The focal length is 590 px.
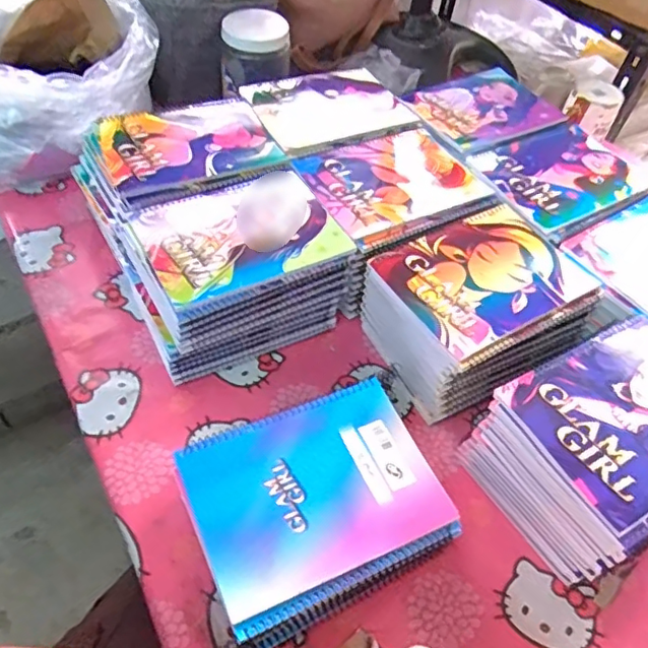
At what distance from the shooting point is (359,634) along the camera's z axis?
499mm

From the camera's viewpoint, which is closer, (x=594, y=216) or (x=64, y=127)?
(x=594, y=216)

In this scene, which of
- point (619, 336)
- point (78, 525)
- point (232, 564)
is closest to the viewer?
point (232, 564)

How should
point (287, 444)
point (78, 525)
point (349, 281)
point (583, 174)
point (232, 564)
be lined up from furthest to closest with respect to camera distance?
point (78, 525) > point (583, 174) > point (349, 281) > point (287, 444) > point (232, 564)

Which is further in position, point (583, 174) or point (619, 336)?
point (583, 174)

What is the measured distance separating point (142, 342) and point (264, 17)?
0.545 meters

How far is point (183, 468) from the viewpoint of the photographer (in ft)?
1.625

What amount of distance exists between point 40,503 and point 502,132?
1.128m

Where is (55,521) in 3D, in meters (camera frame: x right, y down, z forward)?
(-0.554, 0.407, 1.220)

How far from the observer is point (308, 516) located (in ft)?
1.580

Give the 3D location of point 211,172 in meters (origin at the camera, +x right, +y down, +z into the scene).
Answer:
(-0.131, -0.177, 0.689)

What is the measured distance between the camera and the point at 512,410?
1.703 feet

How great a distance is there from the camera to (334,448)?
0.521m

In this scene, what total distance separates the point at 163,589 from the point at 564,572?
360mm

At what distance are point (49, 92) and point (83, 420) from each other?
0.423 metres

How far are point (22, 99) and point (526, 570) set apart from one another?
79.0 cm

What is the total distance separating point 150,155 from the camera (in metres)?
0.698

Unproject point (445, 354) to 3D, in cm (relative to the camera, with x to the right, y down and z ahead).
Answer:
(11.4, 2.9, 55.8)

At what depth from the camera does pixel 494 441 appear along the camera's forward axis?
0.555 m

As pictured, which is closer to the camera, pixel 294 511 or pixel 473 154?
pixel 294 511

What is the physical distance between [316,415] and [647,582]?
1.132 feet

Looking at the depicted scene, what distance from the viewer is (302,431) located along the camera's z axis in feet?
1.726

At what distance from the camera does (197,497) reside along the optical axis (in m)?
0.485
